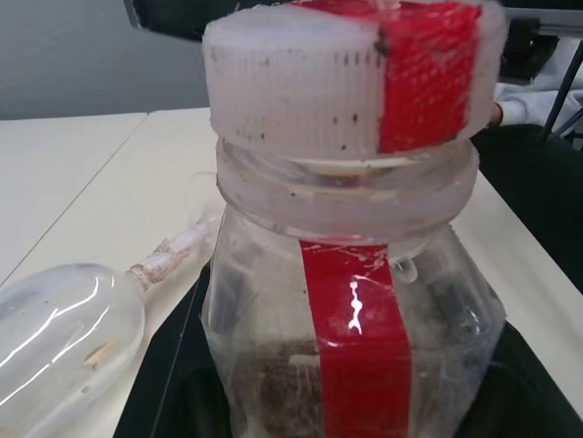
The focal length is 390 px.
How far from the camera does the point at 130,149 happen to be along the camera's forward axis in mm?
450

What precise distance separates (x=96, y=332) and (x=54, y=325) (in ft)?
0.06

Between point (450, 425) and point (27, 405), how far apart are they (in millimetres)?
186

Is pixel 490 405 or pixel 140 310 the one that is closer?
pixel 490 405

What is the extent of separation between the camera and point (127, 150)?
448 millimetres

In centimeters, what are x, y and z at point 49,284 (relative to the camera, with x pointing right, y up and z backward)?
(-11.8, -3.2, -18.5)

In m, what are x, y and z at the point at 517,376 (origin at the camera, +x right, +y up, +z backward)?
(0.034, -0.024, -0.058)

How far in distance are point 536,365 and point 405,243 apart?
0.03 m

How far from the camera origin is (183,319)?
67 mm

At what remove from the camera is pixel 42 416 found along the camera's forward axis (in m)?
0.17

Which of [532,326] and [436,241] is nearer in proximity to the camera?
[436,241]

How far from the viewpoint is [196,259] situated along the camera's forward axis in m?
0.26

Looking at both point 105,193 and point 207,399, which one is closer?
point 207,399

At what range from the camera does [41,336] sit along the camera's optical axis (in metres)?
0.17

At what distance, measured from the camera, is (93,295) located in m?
0.19

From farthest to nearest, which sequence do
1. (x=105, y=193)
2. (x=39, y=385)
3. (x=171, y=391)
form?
(x=105, y=193), (x=39, y=385), (x=171, y=391)

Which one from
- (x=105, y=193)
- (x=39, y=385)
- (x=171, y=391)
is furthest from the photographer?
(x=105, y=193)

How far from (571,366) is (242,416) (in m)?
0.22

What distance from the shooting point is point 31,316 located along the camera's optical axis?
0.17 m

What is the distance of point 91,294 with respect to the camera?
0.19 metres

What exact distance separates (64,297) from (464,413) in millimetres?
184

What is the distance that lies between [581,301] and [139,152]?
0.43m

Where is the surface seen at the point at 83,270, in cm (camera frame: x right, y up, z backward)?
(-10.5, -2.6, -19.4)
